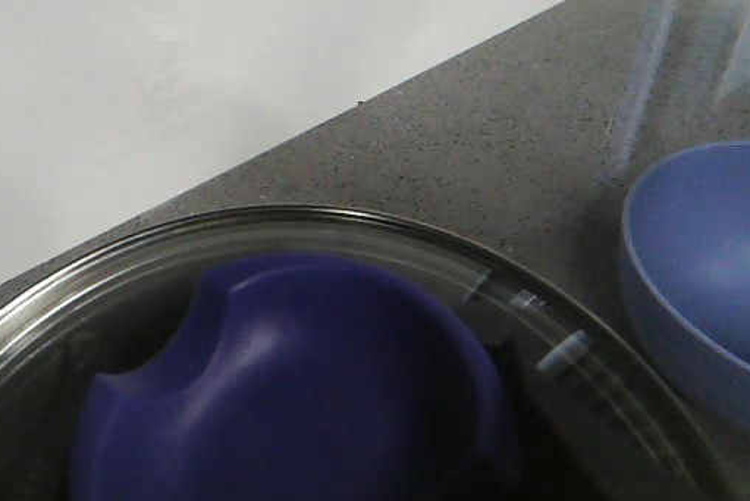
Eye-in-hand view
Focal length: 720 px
(1) Along the approach direction, how far is the light blue bowl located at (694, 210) past the fingertips?
Solution: Around 8.4 inches to go.
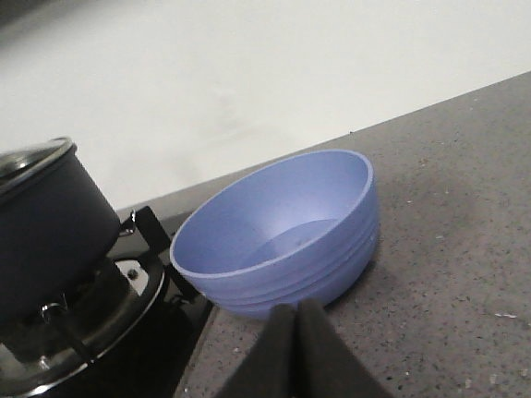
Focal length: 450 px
(2) Along the approach direction, how far is the pot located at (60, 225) past the fingertips?
Solution: Around 8.7 inches to go.
